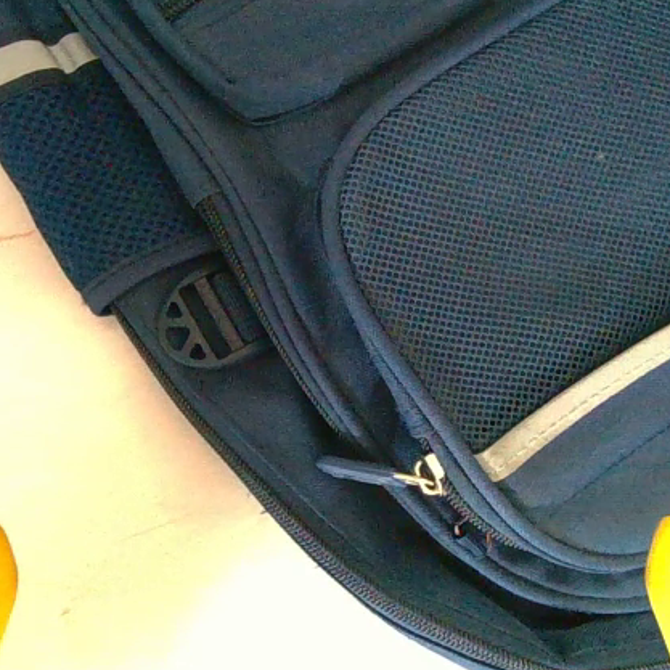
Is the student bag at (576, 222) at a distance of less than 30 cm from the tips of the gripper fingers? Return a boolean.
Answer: true
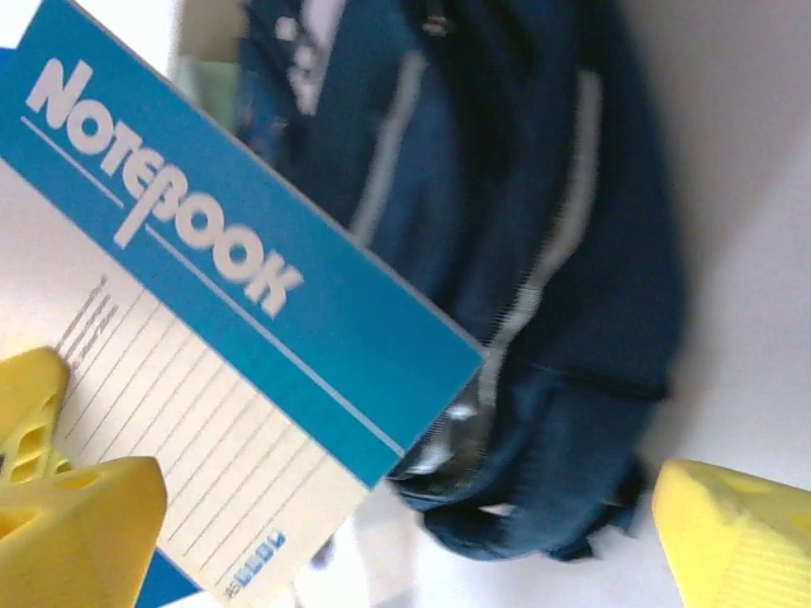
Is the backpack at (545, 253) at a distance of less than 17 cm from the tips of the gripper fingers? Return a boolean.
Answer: true
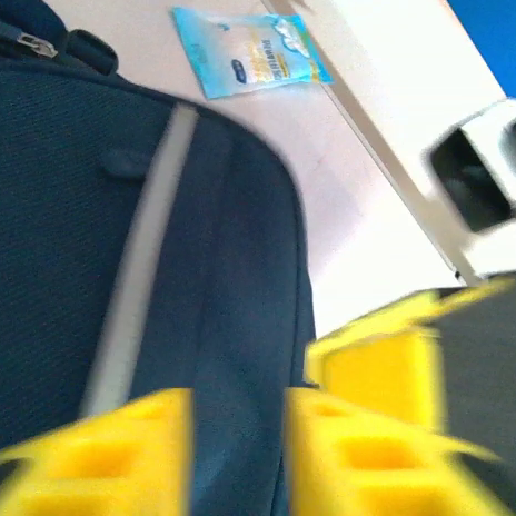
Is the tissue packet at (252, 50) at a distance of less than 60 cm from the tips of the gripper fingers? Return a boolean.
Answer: true
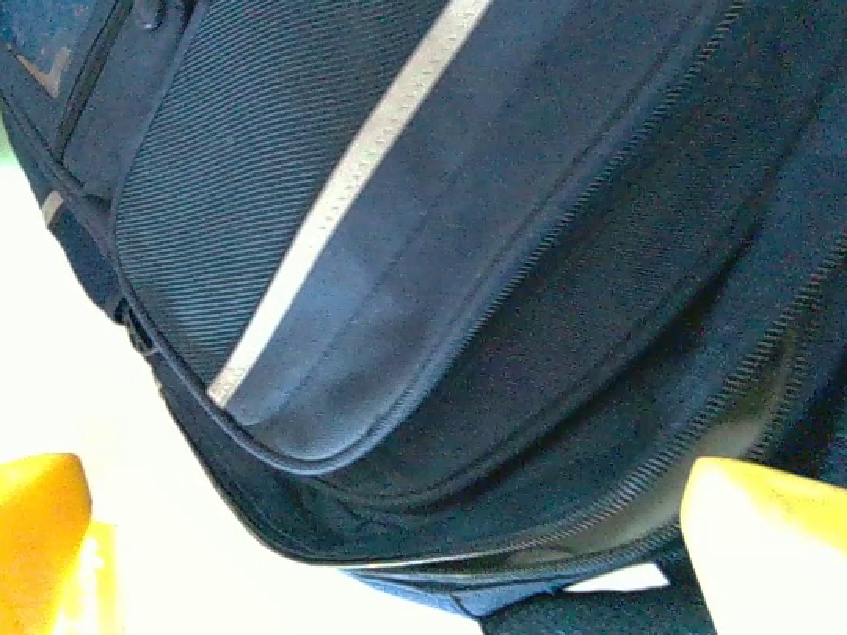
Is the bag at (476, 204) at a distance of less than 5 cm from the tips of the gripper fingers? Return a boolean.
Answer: false
